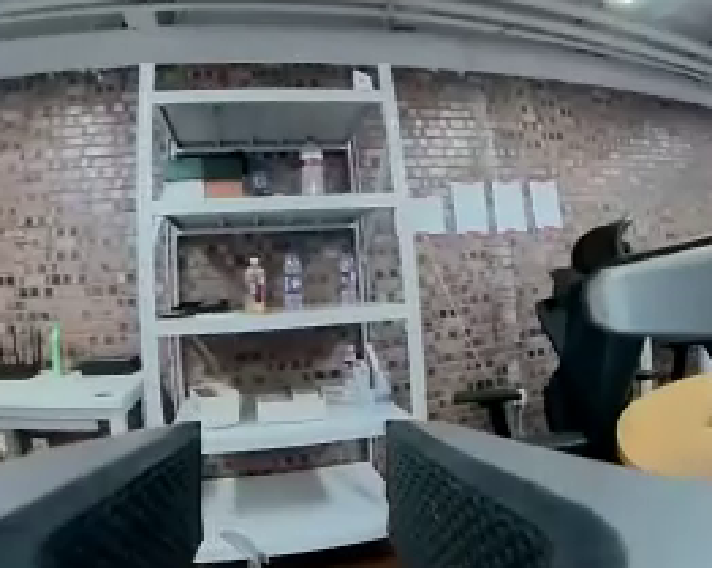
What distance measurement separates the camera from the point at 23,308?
5.180 ft

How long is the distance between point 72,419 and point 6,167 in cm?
128.9

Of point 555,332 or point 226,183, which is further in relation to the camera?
point 555,332

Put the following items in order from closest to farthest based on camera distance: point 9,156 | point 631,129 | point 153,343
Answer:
1. point 153,343
2. point 9,156
3. point 631,129

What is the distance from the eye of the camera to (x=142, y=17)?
1608 millimetres

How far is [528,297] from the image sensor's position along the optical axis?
2.421m

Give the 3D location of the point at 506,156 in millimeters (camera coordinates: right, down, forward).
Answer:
(931, -757, 2392)

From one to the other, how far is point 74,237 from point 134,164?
0.455 metres

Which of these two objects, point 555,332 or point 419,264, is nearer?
point 555,332

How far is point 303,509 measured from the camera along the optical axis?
1597 millimetres

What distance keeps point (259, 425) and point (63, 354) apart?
1.036 m

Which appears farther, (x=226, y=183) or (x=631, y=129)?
(x=631, y=129)

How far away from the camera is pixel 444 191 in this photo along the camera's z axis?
224.9cm

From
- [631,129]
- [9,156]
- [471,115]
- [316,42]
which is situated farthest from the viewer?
[631,129]

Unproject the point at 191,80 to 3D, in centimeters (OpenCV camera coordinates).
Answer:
(-83.0, -103.8, 183.3)

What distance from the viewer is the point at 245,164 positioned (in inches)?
55.05

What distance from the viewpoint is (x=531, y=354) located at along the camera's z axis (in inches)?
95.36

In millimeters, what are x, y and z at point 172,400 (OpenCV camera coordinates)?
(-834, 561, 1784)

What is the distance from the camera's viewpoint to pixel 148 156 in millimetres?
1225

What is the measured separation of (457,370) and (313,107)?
5.151ft

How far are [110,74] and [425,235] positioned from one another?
6.072 ft

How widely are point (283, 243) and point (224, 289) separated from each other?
0.363 m

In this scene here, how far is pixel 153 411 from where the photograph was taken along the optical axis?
1246 millimetres
